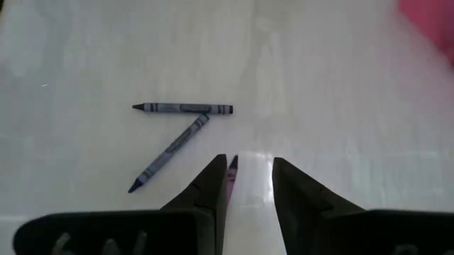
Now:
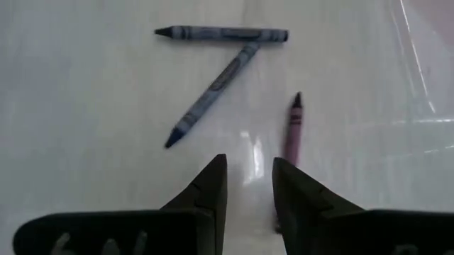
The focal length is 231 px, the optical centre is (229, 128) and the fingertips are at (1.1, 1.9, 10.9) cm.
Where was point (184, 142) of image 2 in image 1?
[143, 189]
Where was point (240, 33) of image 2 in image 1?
[195, 108]
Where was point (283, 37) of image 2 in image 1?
[228, 111]
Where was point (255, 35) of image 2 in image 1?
[205, 110]
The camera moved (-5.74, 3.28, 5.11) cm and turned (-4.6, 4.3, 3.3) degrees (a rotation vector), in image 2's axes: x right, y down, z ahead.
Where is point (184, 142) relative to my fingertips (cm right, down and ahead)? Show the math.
In image 1: (143, 189)
Lens distortion: small
Without the rotation = (143, 189) rotated by (4.6, -4.3, -3.3) degrees = (128, 176)
Disparity in x = 128 − 184 = -56 px
Pixels from centre = 128 − 229 = -101 px
Depth = (focal length × move right − pixels from centre × move ahead) / disparity = (231 × (-5.74) − (-101) × 5.11) / (-56) = (-1325.94 − (-516.11)) / (-56) = -809.83 / (-56) = 14.5 cm
Right of the camera = (x − centre x) × depth / focal length = (184 − 229) × 14.5 / 231 = -2.8 cm
Down from the camera = (y − centre y) × depth / focal length = (142 − 128) × 14.5 / 231 = 0.9 cm
From the fingertips = (right, down, depth) − fingertips = (-2.8, 0.9, 14.5) − (1.1, 1.9, 10.9) = (-3.9, -1.0, 3.6) cm
Is that point where the fingertips would close? no
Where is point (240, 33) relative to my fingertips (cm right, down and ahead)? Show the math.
In image 1: (195, 108)
Lens distortion: small
Without the rotation = (195, 108) rotated by (4.6, -4.3, -3.3) degrees = (175, 91)
Disparity in x = 175 − 240 = -65 px
Pixels from centre = 175 − 229 = -54 px
Depth = (focal length × move right − pixels from centre × move ahead) / disparity = (231 × (-5.74) − (-54) × 5.11) / (-65) = (-1325.94 − (-275.94)) / (-65) = -1050 / (-65) = 16.2 cm
Right of the camera = (x − centre x) × depth / focal length = (240 − 229) × 16.2 / 231 = 0.8 cm
Down from the camera = (y − centre y) × depth / focal length = (33 − 128) × 16.2 / 231 = -6.7 cm
From the fingertips = (right, down, depth) − fingertips = (0.8, -6.7, 16.2) − (1.1, 1.9, 10.9) = (-0.3, -8.6, 5.3) cm
Is that point where the fingertips would close? no
